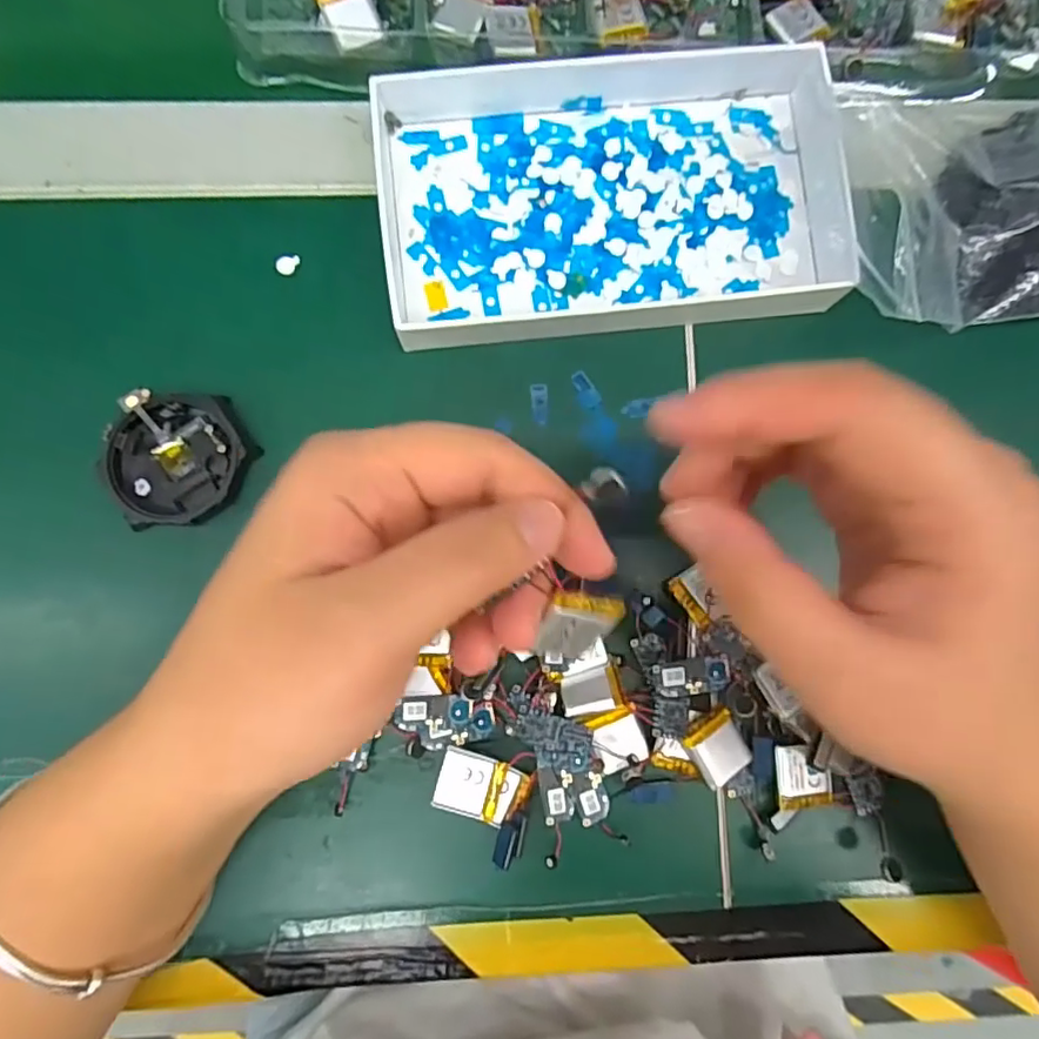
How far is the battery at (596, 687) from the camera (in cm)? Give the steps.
Edge pixels: (561, 700), (620, 684)
True span ≈ 2.2 cm
Span in the image = √((620 - 561)² + (700 - 684)²) = 61 px
Focal length ≈ 660 px
Depth = focal length · true span / span in the image = 660 · 2.2 / 61 = 23.8 cm
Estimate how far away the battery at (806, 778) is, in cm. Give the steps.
Edge pixels: (799, 745), (799, 810)
True span ≈ 2.4 cm
Span in the image = 810 - 745 = 65 px
Depth = focal length · true span / span in the image = 660 · 2.4 / 65 = 24.4 cm
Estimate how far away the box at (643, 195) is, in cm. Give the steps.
Edge pixels: (380, 217), (848, 174)
True span ≈ 18.6 cm
Span in the image = √((848 - 380)² + (217 - 174)²) = 470 px
Depth = focal length · true span / span in the image = 660 · 18.6 / 470 = 26.1 cm
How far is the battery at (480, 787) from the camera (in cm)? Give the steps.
Edge pixels: (438, 772), (517, 797)
True span ≈ 3.0 cm
Span in the image = √((517 - 438)² + (797 - 772)²) = 83 px
Depth = focal length · true span / span in the image = 660 · 3.0 / 83 = 23.9 cm
